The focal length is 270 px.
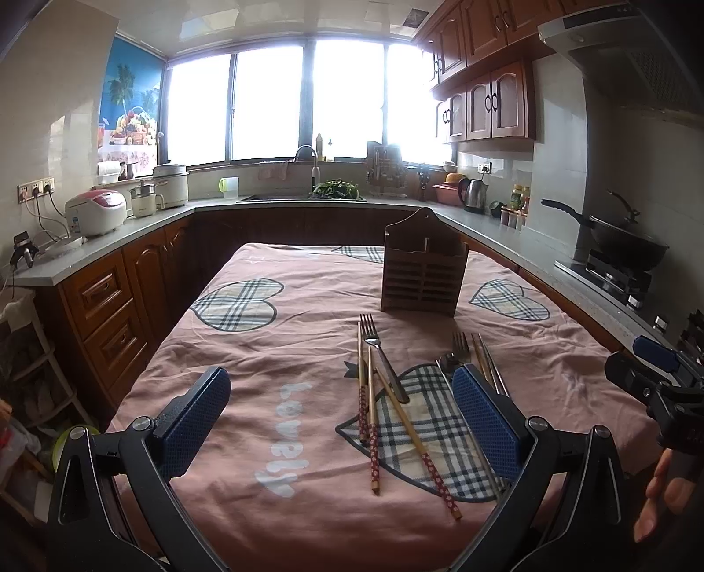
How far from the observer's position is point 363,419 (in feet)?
0.859

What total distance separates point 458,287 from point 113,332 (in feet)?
3.850

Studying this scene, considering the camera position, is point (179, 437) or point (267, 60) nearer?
point (179, 437)

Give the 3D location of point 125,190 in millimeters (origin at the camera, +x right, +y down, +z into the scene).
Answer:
(-1316, -608, 1211)

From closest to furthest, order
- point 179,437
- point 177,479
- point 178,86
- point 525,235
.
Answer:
point 179,437
point 177,479
point 525,235
point 178,86

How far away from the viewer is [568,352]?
325mm

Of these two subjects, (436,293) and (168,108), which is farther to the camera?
(168,108)

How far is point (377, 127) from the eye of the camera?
2.004 m

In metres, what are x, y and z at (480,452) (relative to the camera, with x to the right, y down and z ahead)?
(0.147, 0.169, 0.216)

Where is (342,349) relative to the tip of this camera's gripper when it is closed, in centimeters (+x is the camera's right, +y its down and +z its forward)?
(0.5, 5.0, 24.4)

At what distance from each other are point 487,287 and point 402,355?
0.362 metres

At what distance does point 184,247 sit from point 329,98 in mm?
1671

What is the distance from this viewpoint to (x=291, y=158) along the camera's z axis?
2.048 m

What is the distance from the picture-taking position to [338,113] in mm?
1947

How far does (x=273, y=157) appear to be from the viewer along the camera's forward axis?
6.690ft

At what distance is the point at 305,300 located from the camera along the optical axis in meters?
0.508

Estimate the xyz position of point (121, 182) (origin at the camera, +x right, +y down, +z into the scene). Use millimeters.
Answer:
(-1427, -697, 1251)

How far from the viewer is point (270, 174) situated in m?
1.923

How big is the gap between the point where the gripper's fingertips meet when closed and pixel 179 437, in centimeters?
8.3

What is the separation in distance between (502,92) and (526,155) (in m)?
0.430

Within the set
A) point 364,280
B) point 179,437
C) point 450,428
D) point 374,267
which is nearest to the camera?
point 179,437

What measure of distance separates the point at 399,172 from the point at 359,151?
0.486 m

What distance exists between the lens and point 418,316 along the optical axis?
1.540 ft

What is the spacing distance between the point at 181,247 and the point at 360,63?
2.076 meters

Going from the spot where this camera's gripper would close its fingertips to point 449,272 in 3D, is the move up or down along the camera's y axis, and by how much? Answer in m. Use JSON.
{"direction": "up", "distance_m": 0.063}

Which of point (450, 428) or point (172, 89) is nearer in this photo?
point (450, 428)

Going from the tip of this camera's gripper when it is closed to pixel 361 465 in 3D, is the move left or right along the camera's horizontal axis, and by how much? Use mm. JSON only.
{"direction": "right", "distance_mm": 21}
